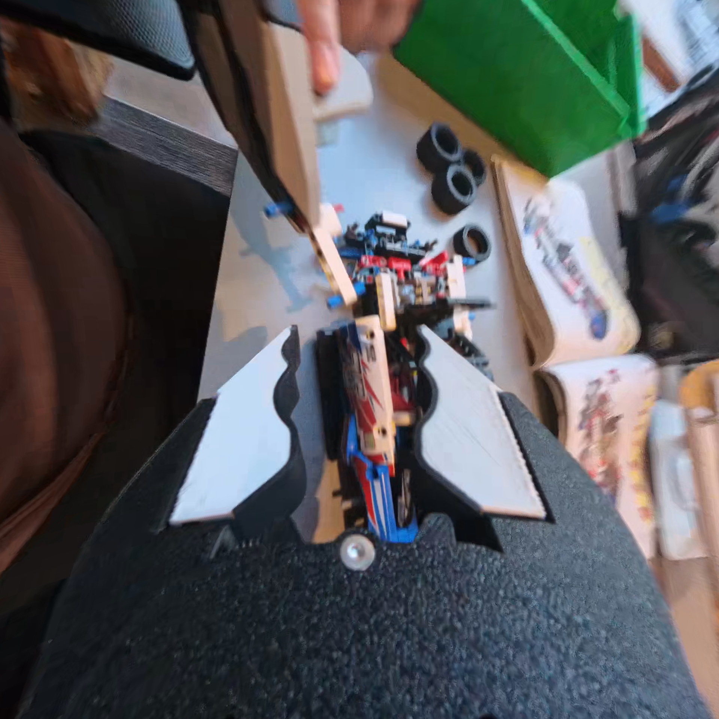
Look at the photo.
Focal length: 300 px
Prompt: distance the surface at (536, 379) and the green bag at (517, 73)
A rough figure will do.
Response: 13 inches

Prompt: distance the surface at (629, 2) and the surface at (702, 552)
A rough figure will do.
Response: 35 inches

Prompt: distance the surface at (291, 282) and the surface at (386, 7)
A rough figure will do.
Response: 6 inches

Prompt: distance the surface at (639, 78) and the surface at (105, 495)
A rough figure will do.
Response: 27 inches

